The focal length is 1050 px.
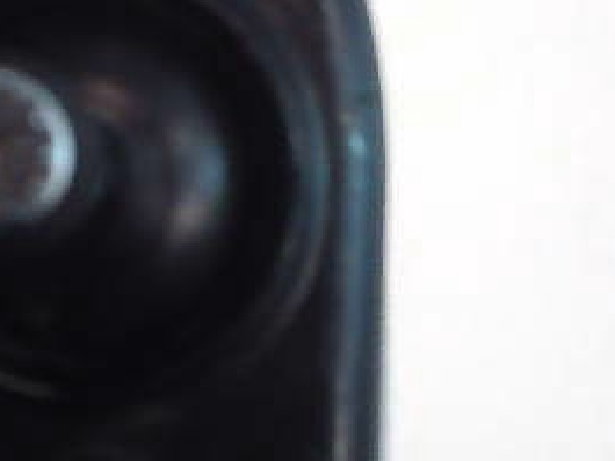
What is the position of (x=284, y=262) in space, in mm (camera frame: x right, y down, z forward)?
(-2, 2, 78)

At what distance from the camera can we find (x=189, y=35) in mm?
77

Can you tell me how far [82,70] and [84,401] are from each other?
2.4 centimetres

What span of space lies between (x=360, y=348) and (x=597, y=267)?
0.146 feet

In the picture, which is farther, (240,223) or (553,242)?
(553,242)

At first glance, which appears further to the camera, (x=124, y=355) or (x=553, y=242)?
(x=553, y=242)

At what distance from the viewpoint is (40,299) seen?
0.249ft

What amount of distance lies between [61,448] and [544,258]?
59mm

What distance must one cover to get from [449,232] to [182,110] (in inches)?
1.83

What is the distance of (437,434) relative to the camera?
11.7 cm

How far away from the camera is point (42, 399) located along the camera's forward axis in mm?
77

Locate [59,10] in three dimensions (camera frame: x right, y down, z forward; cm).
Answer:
(-1.8, -1.6, 7.7)

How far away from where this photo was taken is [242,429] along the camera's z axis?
0.077m

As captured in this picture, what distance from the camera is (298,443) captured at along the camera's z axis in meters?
0.077

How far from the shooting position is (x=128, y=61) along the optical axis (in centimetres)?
7.6

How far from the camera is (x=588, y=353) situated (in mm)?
116

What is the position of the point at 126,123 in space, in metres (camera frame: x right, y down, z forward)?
(-0.013, -0.008, 0.076)

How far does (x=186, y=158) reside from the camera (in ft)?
0.251

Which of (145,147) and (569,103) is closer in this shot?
(145,147)

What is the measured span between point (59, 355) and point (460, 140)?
54 millimetres
